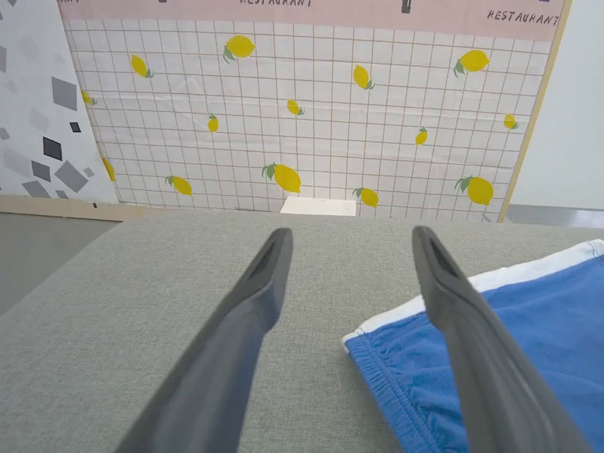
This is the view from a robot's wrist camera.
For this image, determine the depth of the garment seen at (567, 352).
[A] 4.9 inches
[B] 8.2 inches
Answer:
B
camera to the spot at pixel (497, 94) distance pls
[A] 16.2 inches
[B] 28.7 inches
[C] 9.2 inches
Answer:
B
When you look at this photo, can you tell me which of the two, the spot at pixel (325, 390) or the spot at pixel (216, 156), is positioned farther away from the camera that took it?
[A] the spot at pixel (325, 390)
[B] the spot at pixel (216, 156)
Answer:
B
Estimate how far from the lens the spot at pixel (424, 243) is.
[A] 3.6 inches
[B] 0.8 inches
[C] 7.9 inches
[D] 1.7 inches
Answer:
A
